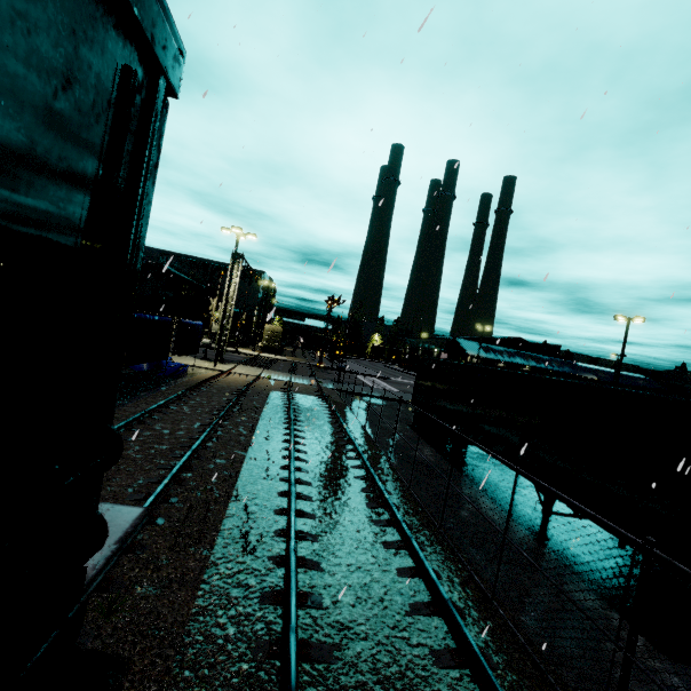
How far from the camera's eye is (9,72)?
1200 mm

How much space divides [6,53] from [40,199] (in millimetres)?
444

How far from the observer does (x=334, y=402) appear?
20699 mm

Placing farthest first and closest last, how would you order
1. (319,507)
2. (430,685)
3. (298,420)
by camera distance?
(298,420), (319,507), (430,685)

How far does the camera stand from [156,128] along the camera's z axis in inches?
83.7

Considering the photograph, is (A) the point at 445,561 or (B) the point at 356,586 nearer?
(B) the point at 356,586

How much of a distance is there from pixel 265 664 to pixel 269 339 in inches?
1986

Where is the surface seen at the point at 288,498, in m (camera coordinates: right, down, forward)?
(-1.14, 3.11, 7.40)

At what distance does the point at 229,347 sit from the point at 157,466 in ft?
144

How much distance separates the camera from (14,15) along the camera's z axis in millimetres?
1181

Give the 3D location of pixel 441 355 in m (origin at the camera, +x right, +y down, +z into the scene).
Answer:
(18.28, 1.93, 69.31)

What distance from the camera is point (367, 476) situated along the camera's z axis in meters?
9.44

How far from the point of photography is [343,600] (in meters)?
4.82

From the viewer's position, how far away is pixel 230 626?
13.6 feet

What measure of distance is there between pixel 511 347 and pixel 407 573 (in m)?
67.0

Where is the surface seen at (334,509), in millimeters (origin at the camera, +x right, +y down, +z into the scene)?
(-211, 3360, 7423)

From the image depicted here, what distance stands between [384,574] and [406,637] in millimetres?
1195

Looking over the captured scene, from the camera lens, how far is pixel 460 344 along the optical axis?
61.6 metres

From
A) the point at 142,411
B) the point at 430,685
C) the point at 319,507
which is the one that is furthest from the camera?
the point at 142,411

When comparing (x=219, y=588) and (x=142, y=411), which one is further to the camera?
(x=142, y=411)

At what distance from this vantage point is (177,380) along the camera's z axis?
19.5 metres

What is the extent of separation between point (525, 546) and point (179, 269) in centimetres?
5866
